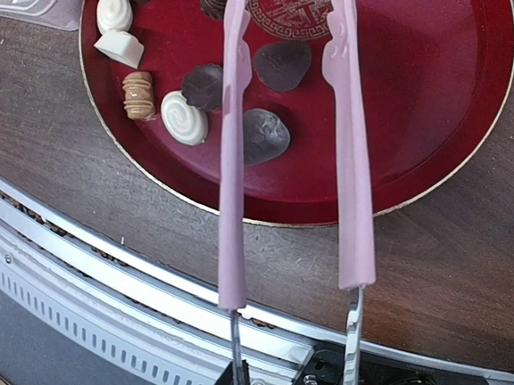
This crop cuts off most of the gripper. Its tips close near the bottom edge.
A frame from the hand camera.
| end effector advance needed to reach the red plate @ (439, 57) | 13.8 cm |
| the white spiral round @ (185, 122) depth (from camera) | 17.3 cm |
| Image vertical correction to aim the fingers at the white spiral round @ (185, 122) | up |
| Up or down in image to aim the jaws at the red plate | up |
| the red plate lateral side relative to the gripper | right |
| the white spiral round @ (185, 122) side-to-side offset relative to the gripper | 6.6 cm left |
